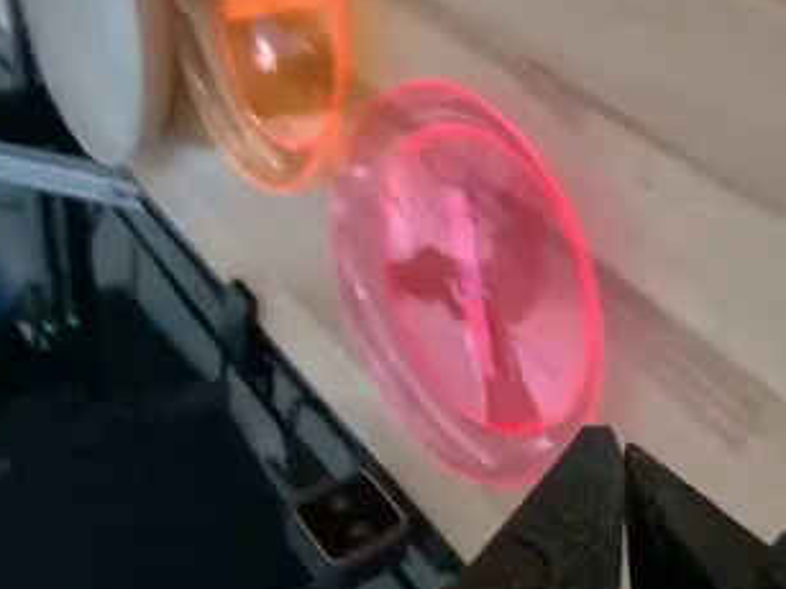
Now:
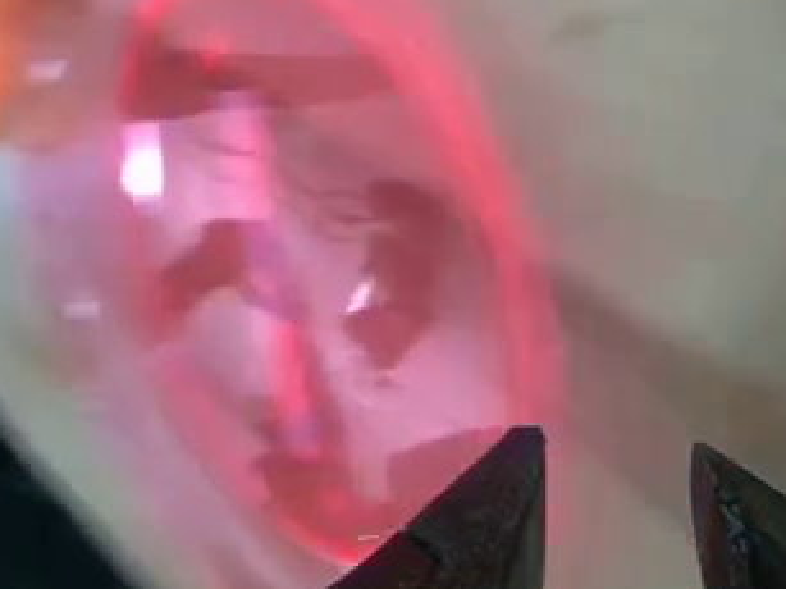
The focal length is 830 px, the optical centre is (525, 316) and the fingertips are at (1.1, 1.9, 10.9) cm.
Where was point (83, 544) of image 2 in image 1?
[320, 423]
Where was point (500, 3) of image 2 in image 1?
[611, 172]
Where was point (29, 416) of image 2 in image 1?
[292, 340]
